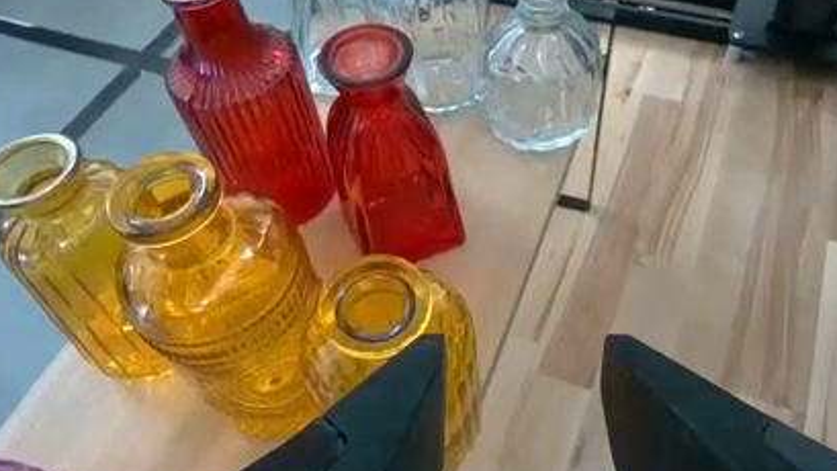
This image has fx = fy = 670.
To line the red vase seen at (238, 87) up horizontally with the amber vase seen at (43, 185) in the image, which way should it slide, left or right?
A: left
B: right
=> A: left
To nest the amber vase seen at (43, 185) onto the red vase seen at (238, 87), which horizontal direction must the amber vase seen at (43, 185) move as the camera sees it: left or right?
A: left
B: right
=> B: right
